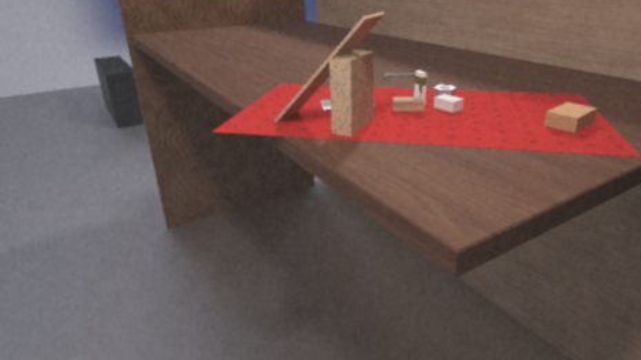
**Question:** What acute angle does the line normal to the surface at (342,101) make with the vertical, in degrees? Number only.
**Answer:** 90

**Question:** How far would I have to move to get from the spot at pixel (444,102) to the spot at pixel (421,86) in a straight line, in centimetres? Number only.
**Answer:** 5

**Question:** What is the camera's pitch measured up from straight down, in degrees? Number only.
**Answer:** 64

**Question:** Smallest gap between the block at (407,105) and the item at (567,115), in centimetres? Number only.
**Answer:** 18

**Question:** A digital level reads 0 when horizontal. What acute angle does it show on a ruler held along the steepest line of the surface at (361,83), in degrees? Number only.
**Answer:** 90

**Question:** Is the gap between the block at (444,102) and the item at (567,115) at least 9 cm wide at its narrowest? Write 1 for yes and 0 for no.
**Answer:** 1

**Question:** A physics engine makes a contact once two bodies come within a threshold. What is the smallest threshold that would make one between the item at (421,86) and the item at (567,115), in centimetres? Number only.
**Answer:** 19

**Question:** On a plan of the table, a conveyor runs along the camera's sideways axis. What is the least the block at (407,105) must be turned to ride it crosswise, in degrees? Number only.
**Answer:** 83

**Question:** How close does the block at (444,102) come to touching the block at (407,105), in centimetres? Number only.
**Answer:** 2

